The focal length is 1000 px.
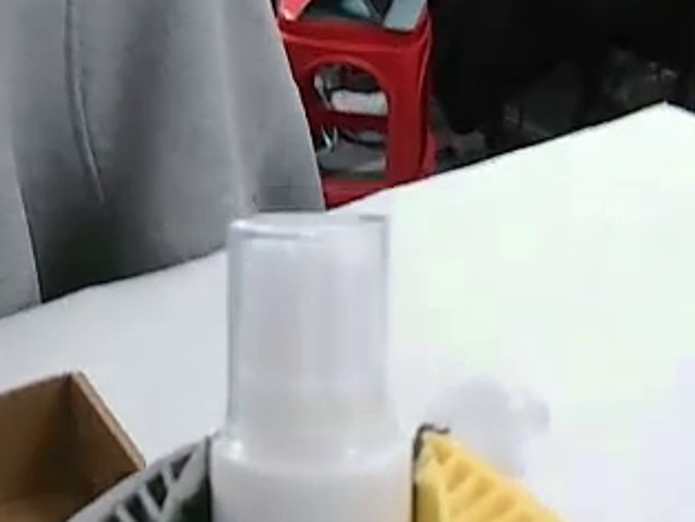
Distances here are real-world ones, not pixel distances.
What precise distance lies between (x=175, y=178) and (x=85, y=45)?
3.63 inches

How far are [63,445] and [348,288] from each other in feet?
1.044

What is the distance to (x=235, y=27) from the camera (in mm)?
536

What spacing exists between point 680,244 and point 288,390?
0.526 m

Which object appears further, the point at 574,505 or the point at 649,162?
the point at 649,162

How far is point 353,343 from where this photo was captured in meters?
0.112

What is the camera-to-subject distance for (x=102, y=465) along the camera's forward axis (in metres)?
0.387

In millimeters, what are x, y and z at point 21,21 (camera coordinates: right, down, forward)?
(-145, -106, 440)

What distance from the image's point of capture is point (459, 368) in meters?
0.501

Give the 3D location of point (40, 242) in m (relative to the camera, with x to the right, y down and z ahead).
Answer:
(-0.159, -0.010, 0.514)

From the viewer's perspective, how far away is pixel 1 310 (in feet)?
1.603

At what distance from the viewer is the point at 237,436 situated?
11.3cm

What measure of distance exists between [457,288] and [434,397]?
91mm

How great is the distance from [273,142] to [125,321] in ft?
0.509

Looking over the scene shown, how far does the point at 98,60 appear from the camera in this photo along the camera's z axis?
1.577 feet

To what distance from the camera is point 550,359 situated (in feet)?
1.670

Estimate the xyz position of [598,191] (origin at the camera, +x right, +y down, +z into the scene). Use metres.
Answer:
(0.162, -0.045, 0.647)

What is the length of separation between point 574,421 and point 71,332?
0.245 m

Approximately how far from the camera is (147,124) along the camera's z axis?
514mm

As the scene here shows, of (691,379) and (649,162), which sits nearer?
(691,379)
